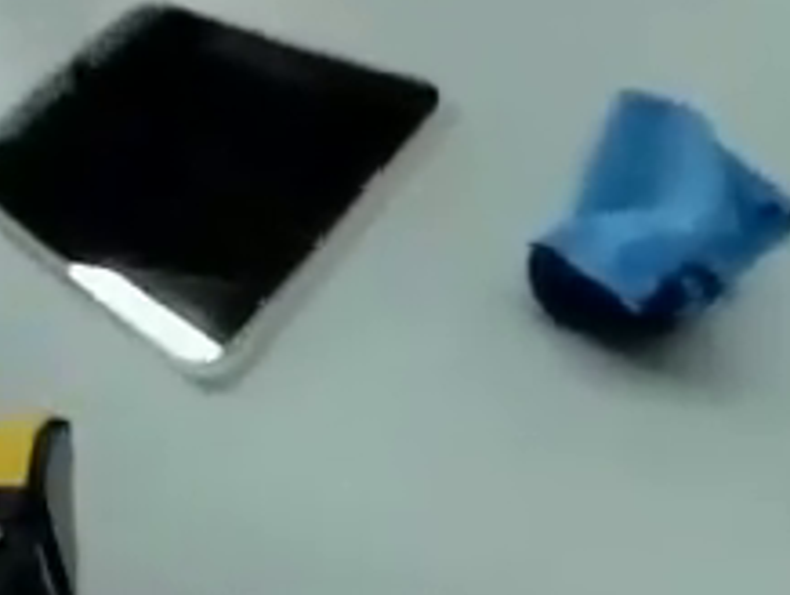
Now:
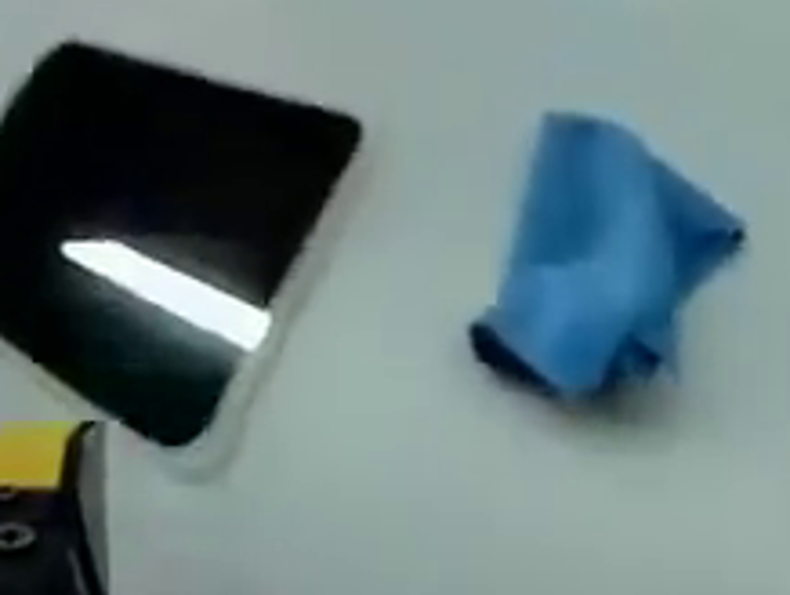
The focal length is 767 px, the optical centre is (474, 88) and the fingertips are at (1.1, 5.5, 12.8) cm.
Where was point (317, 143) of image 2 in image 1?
[391, 105]
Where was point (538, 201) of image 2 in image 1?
[607, 157]
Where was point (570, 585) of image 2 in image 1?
[601, 533]
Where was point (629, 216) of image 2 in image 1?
[694, 178]
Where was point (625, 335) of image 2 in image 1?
[688, 257]
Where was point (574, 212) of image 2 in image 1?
[641, 171]
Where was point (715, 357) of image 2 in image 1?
[767, 324]
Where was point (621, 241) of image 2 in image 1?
[686, 195]
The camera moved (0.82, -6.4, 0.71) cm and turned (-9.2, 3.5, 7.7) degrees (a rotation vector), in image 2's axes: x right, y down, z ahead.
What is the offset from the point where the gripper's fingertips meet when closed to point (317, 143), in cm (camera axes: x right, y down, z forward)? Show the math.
Same point in image 1: (391, 105)
Lens distortion: small
Corrected for the turn = (391, 105) rotated by (9.2, -3.5, -7.7) degrees = (337, -4)
Disparity in y = -4 - 143 = -147 px
Pixels from centre = -4 - 88 = -92 px
Depth = (focal length * move down - pixels from centre * move ahead) / disparity = (767 * (-6.4) - (-92) * 0.71) / (-147) = (-4908.8 - (-65.32)) / (-147) = -4843.48 / (-147) = 32.9 cm
Right of the camera: about -6.9 cm
Down from the camera: about 2.4 cm
Offset = (right, down, depth) - fingertips = (-6.9, 2.4, 32.9) - (1.1, 5.5, 12.8) = (-8.0, -3.1, 20.1) cm
Between the fingers? no
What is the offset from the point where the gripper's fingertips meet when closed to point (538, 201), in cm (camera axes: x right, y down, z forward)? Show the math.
Same point in image 1: (607, 157)
Lens distortion: small
Corrected for the turn = (607, 157) rotated by (9.2, -3.5, -7.7) degrees = (559, 19)
Disparity in y = 19 - 201 = -182 px
Pixels from centre = 19 - 88 = -69 px
Depth = (focal length * move down - pixels from centre * move ahead) / disparity = (767 * (-6.4) - (-69) * 0.71) / (-182) = (-4908.8 - (-48.99)) / (-182) = -4859.81 / (-182) = 26.7 cm
Right of the camera = (x - centre x) * depth / focal length = (538 - 474) * 26.7 / 767 = 2.2 cm
Down from the camera = (y - centre y) * depth / focal length = (201 - 88) * 26.7 / 767 = 3.9 cm
Offset = (right, down, depth) - fingertips = (2.2, 3.9, 26.7) - (1.1, 5.5, 12.8) = (1.1, -1.6, 13.9) cm
Between the fingers? no
